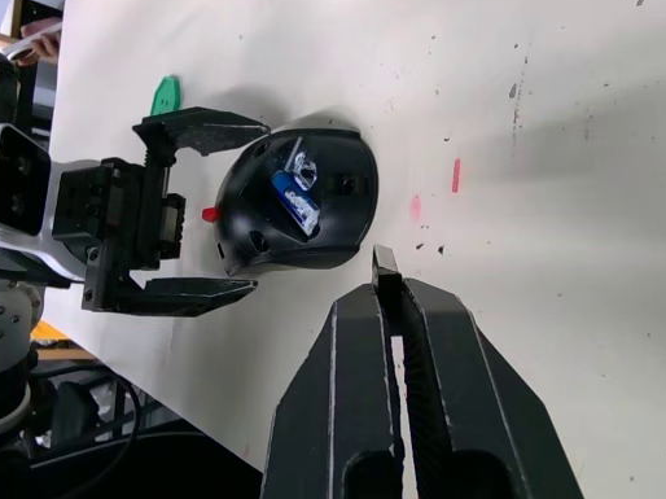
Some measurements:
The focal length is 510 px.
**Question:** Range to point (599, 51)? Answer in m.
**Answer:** 0.140 m

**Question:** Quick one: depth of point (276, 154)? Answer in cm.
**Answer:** 21.7 cm

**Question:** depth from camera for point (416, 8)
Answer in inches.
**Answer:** 7.7 in

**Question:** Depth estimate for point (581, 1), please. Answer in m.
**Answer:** 0.145 m

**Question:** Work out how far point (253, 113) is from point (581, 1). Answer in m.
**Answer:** 0.180 m

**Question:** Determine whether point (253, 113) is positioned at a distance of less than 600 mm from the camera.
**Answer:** yes

